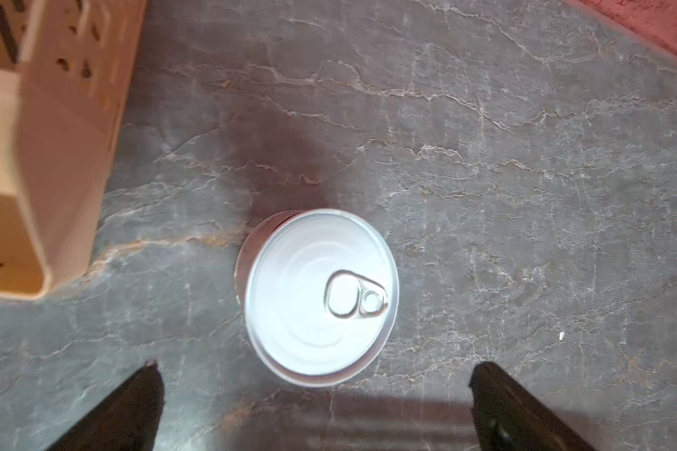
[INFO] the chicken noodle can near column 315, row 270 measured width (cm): 7.7
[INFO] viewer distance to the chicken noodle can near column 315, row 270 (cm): 14.9
